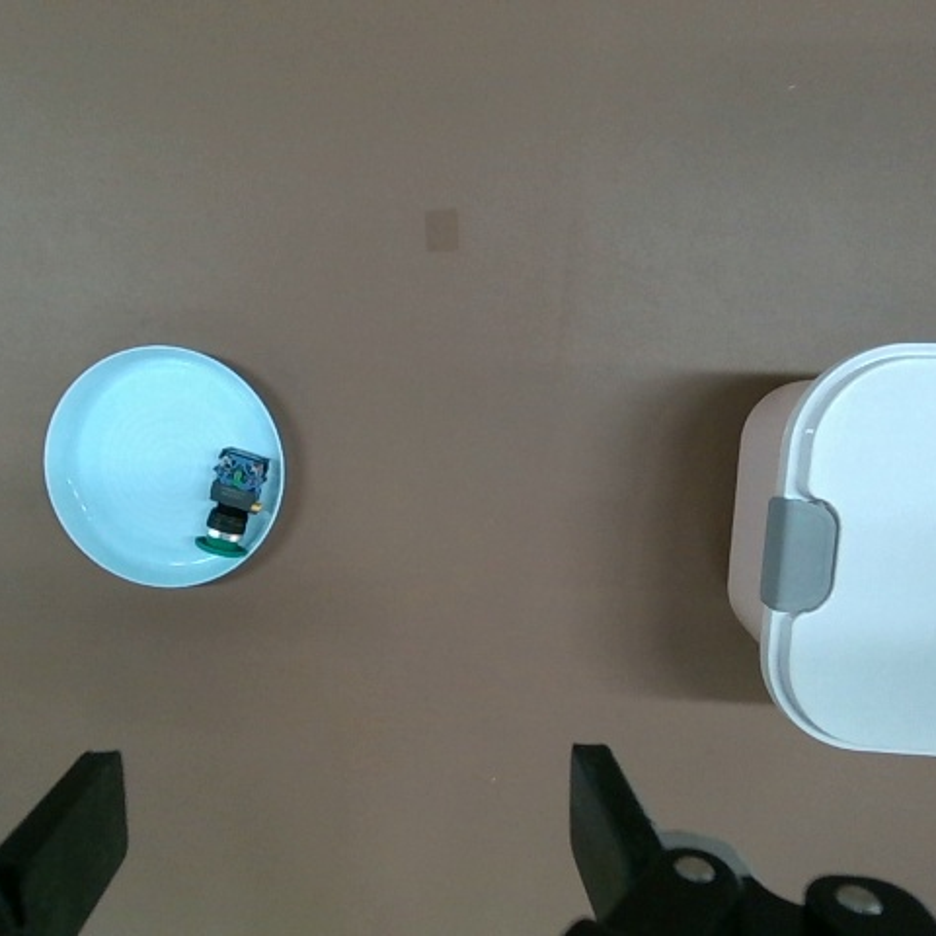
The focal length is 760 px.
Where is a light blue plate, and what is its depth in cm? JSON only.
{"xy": [141, 429], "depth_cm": 58.2}
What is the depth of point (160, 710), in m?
0.616
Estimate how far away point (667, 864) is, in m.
0.106
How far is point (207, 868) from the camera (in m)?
0.633
